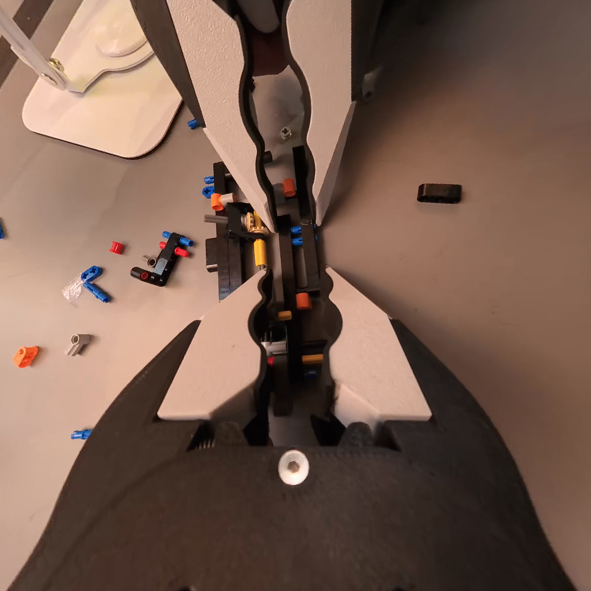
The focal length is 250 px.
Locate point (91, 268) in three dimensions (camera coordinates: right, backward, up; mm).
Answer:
(-153, -186, 20)

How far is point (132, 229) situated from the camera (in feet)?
0.624

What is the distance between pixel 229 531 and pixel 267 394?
0.105 m

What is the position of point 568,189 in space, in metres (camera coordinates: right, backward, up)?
(0.151, -0.137, 0.059)

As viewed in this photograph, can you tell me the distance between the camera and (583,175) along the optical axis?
13.7cm

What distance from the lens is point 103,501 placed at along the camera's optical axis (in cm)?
4.8

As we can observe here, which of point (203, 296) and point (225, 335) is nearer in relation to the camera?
point (225, 335)

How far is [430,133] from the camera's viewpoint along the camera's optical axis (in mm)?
159

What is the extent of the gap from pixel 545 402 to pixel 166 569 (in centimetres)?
16.6

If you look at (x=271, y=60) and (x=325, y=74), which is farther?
(x=271, y=60)

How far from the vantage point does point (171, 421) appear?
0.201 feet

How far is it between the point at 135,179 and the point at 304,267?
15.9 cm

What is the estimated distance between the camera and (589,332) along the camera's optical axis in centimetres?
12.4

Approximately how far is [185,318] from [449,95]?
0.227m

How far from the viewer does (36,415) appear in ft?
0.577

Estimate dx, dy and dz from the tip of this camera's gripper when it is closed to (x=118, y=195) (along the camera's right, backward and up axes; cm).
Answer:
(-14.2, -4.7, 6.5)

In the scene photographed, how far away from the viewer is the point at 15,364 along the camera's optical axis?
188 millimetres

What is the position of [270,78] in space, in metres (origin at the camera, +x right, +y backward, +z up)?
(-0.020, -0.191, 0.167)

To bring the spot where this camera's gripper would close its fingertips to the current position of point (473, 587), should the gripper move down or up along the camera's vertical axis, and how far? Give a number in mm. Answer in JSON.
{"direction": "down", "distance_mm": 58}

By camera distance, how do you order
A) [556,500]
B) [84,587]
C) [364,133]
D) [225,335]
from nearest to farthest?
1. [84,587]
2. [225,335]
3. [556,500]
4. [364,133]

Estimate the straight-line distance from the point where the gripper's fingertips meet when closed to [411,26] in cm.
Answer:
19.4

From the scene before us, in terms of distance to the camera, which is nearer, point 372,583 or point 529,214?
point 372,583

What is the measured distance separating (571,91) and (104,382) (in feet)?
1.134

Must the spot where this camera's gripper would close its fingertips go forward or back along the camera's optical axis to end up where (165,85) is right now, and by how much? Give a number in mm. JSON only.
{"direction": "forward", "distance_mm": 54}

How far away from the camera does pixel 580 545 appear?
0.361 ft

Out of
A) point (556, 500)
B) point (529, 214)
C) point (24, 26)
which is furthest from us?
point (24, 26)

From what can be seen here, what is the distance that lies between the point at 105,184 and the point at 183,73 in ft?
0.486
